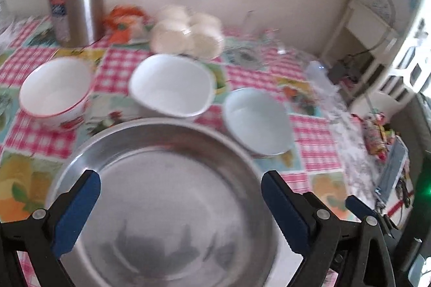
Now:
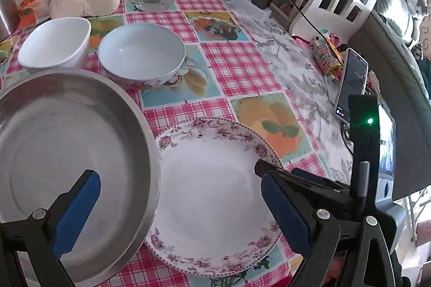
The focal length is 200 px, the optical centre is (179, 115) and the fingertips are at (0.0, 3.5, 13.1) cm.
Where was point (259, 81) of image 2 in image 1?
[328, 159]
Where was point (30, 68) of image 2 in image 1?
[144, 105]
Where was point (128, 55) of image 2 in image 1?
[243, 120]
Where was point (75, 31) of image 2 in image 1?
[199, 82]
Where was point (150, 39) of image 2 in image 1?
[262, 108]
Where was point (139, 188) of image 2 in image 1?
[258, 260]
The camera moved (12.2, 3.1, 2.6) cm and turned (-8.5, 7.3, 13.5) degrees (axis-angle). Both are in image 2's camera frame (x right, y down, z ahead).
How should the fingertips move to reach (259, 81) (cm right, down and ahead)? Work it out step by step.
In image 1: (328, 159)
Lens distortion: too large to triangulate
Estimated depth ≈ 32.5 cm
Right of the camera ≈ 13.9 cm
Down from the camera ≈ -6.0 cm
Offset = (right, down, depth) - fingertips = (13.9, -6.0, 32.5) - (0.0, 3.5, 13.1) = (13.9, -9.5, 19.4) cm
If I closed now, would that point be between the fingertips? no
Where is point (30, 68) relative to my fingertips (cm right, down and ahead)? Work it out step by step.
In image 1: (144, 105)
Lens distortion: too large to triangulate
Estimated depth ≈ 19.9 cm
Right of the camera ≈ -19.2 cm
Down from the camera ≈ -6.1 cm
Offset = (right, down, depth) - fingertips = (-19.2, -6.1, 19.9) - (0.0, 3.5, 13.1) = (-19.2, -9.6, 6.8) cm
If I closed now, would that point be between the fingertips? no
